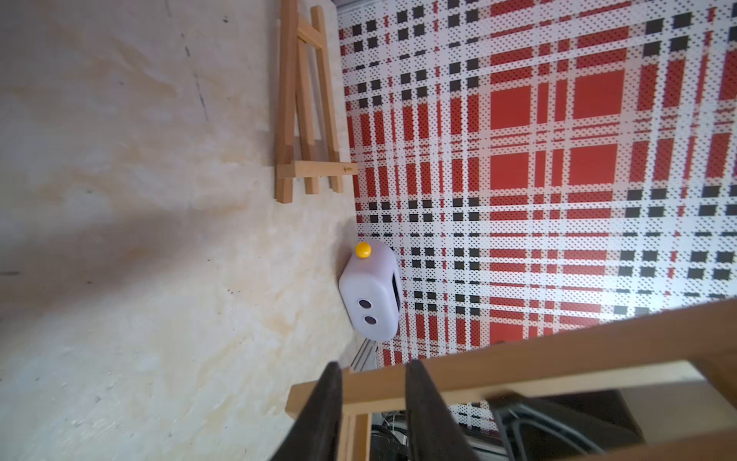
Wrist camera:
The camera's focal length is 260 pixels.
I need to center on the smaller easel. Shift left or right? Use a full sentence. From the hand's current position, the smaller easel is to the left.
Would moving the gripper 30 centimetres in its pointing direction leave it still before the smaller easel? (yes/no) yes
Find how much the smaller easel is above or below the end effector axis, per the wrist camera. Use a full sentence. In the wrist view, the vertical jog that puts the tool tip in line with the smaller easel is 15.1 centimetres up.
